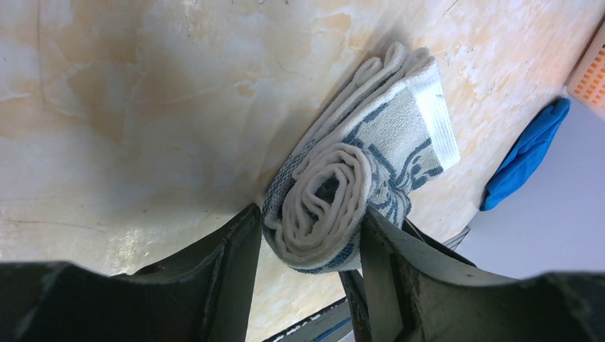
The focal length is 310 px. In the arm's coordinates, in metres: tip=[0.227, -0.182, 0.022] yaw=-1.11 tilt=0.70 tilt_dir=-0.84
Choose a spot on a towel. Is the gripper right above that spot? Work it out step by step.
Towel: at (377, 145)
Going straight down, the gripper lands at: (307, 210)
Offset right in the image: about 0.046 m
Offset up in the image: about 0.018 m
Image right, in the arm's axes = (cos(yaw), sin(yaw)) = (cos(-1.11), sin(-1.11)) = (0.445, -0.896)
Image up, in the arm's axes = (-sin(yaw), cos(yaw)) = (0.896, 0.445)
Move = offset right * image right + offset up * image up = 0.046 * (0.445, -0.896) + 0.018 * (0.896, 0.445) = (0.037, -0.033) m
Goal = tip + move = (0.227, -0.182) + (0.037, -0.033) = (0.264, -0.215) m
Length of the move = sqrt(0.037^2 + (-0.033)^2) = 0.050 m
Lined up (within 0.02 m)? 0.050 >= 0.02, so no
